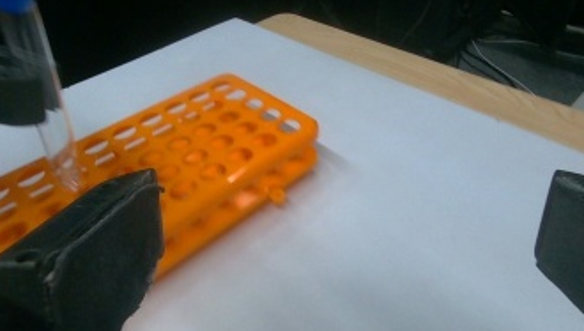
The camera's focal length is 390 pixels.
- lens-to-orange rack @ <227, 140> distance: 28.6 cm
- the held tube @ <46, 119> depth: 18.1 cm
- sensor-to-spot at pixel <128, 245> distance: 7.3 cm
